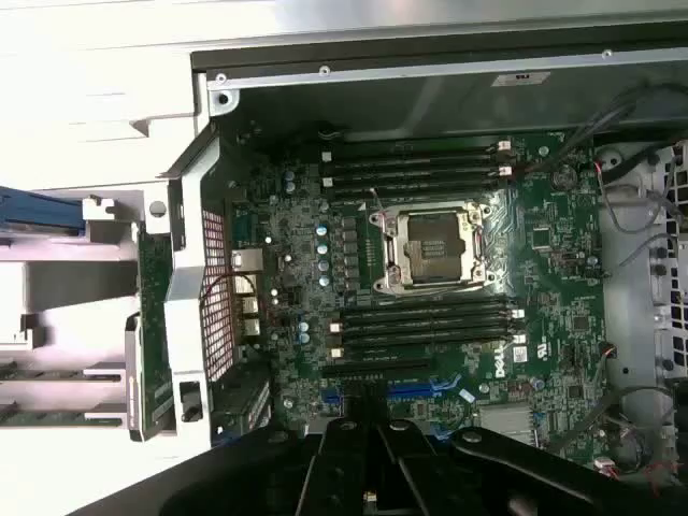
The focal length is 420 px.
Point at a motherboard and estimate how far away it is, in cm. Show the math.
Pixel: (428, 280)
Edge pixels: (243, 302), (601, 287)
Span in pixels = √((601 - 243)² + (302 - 287)²) = 358 px
Physical span ≈ 29.9 cm
Depth = focal length × physical span / span in pixels = 420 × 29.9 / 358 = 35.1 cm
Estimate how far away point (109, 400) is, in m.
0.360
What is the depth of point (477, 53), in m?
0.220
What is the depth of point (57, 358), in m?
0.362
